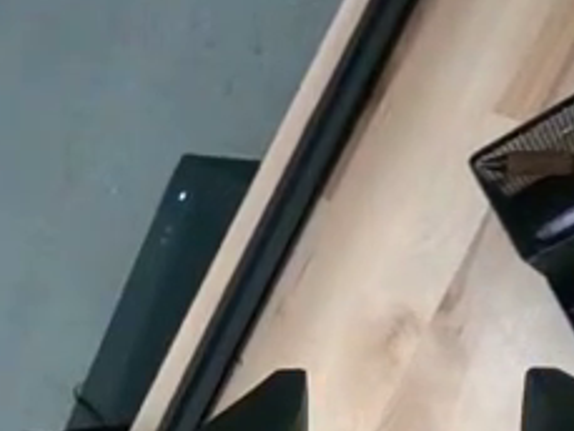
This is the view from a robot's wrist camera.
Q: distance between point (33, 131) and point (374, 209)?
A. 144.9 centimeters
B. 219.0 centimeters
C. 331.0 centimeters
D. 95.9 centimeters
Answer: A
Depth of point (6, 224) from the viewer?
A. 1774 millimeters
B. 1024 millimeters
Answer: A
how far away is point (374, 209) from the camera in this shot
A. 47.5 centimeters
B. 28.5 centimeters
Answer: A
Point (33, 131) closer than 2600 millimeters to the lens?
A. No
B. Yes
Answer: B
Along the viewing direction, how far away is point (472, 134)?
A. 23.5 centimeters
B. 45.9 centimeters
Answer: B
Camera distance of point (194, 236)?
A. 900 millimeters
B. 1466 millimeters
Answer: A
